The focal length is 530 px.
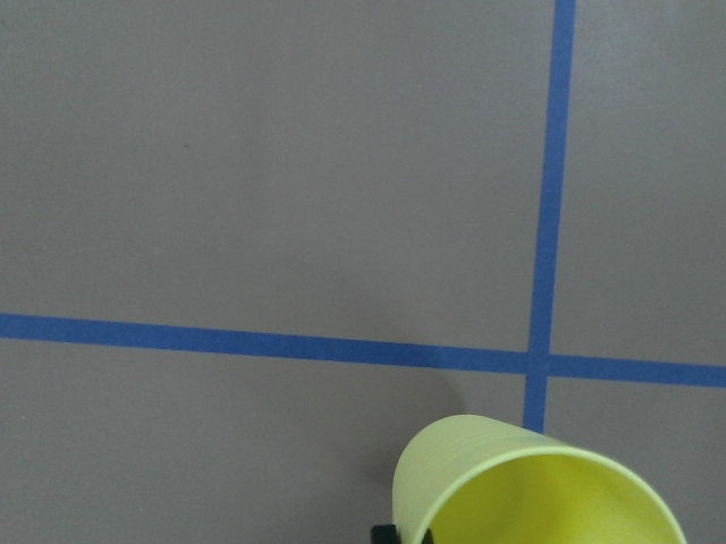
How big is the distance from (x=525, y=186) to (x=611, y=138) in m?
0.048

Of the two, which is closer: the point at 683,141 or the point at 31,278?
the point at 31,278

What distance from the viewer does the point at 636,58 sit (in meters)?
0.249

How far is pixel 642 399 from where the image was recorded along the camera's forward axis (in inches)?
9.65

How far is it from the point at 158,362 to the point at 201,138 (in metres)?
0.097

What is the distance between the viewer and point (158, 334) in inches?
8.77

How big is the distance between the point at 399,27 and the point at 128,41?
0.386 ft

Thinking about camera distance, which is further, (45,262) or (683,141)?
(683,141)

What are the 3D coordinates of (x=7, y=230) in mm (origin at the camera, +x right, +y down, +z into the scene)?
(-147, -18, 217)

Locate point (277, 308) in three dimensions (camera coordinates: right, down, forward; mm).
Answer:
(-37, 15, 228)

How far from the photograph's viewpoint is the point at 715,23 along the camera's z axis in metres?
0.254

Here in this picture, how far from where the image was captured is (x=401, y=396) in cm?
23.3

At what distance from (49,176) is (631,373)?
0.889ft

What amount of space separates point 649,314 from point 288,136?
18.5 centimetres

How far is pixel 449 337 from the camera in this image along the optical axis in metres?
0.236

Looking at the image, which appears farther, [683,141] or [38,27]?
[683,141]

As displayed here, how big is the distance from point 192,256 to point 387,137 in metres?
0.100

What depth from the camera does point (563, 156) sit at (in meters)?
0.244

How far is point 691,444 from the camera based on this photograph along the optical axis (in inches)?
9.74

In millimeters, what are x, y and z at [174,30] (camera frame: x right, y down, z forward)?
(-81, -106, 226)

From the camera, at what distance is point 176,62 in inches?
8.91
